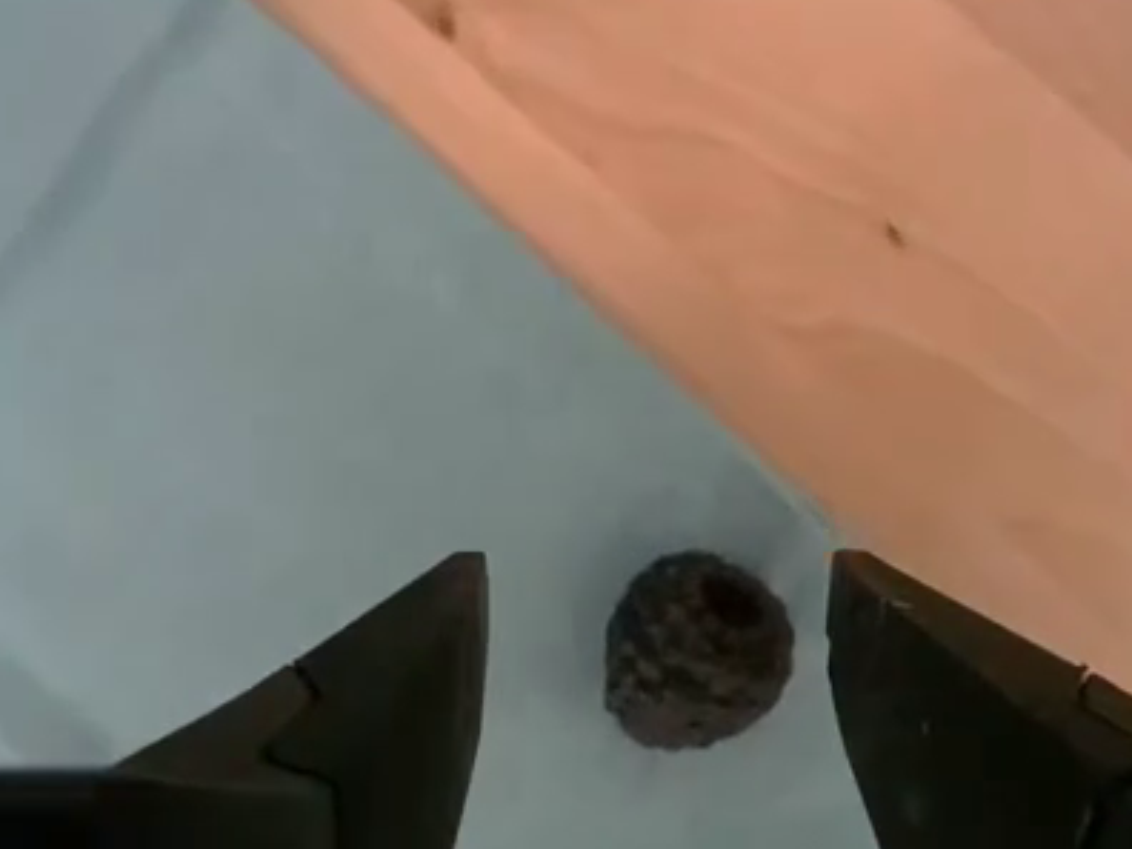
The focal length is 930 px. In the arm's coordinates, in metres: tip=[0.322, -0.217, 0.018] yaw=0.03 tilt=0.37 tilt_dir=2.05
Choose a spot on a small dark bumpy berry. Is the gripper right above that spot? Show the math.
Small dark bumpy berry: at (698, 647)
Spot straight below the gripper: (670, 588)
Offset right in the picture ~ 0.004 m
Offset up in the picture ~ -0.007 m
Picture right, in the arm's axes = (cos(yaw), sin(yaw)) = (cos(0.03), sin(0.03)) = (1.000, 0.030)
Picture up, in the arm's axes = (-sin(yaw), cos(yaw)) = (-0.030, 1.000)
Move = offset right * picture right + offset up * picture up = 0.004 * (1.000, 0.030) + (-0.007) * (-0.030, 1.000) = (0.004, -0.007) m
Target = tip + move = (0.322, -0.217) + (0.004, -0.007) = (0.326, -0.224) m
Distance to move = sqrt(0.004**2 + (-0.007)**2) = 0.008 m
Lined up (within 0.02 m)? 0.008 < 0.02, so yes
